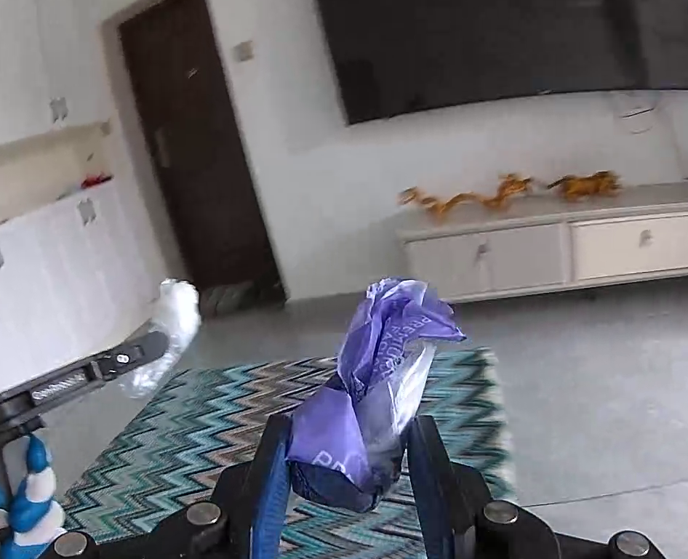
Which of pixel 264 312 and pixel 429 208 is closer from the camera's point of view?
pixel 429 208

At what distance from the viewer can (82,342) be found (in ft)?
7.014

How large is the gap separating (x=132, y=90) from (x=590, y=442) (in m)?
3.033

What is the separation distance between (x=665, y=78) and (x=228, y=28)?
1845 mm

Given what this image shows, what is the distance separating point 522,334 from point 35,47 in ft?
9.396

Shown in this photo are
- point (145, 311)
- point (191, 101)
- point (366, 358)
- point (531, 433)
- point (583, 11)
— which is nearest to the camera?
point (366, 358)

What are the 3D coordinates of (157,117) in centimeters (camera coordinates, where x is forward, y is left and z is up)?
(257.6, 119.2, 106.0)

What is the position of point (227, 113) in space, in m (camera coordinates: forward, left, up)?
(2.450, 0.682, 0.987)

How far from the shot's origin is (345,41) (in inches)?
61.55

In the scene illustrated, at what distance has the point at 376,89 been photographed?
1.618 metres

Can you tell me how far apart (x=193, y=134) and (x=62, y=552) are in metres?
2.807

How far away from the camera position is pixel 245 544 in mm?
73

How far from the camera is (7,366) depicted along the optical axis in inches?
64.67

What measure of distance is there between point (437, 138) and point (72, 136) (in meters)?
2.186

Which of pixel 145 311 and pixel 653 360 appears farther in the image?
pixel 145 311

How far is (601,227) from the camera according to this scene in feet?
4.597

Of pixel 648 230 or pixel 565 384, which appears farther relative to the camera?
pixel 648 230

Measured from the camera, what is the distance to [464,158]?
1692 millimetres

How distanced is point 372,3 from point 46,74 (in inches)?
73.16

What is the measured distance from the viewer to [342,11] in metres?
1.516

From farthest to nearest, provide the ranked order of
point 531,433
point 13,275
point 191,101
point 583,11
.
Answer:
point 191,101 > point 13,275 > point 583,11 > point 531,433

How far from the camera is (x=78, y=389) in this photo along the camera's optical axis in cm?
20.1

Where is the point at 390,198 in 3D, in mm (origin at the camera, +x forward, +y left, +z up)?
(1829, -189, 335)
